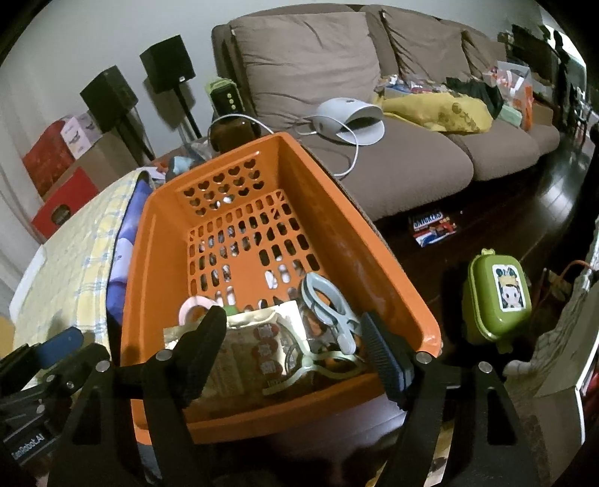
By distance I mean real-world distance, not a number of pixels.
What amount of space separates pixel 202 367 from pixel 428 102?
0.807m

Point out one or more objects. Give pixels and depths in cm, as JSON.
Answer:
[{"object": "orange basket", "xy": [378, 262], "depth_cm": 14.7}]

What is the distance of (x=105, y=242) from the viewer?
21.8 centimetres

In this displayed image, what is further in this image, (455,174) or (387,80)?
(387,80)

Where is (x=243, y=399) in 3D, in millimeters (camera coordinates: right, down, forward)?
(-41, 124, 156)

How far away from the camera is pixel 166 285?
247 mm

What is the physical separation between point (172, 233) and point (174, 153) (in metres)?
0.545

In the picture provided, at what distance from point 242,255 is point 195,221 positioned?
0.418 feet

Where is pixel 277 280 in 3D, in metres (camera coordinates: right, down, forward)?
(-0.017, 0.036, 0.251)

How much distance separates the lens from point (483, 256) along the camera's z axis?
19.43 inches

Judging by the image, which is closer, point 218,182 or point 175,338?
point 175,338

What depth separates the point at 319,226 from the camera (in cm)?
25.1

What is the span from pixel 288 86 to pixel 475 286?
2.704 feet

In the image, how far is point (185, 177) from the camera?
30.7cm

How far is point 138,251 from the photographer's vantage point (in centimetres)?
22.3

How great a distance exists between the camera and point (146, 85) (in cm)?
70.2

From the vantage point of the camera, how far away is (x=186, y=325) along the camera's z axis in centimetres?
17.7

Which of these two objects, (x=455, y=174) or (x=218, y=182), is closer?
(x=218, y=182)
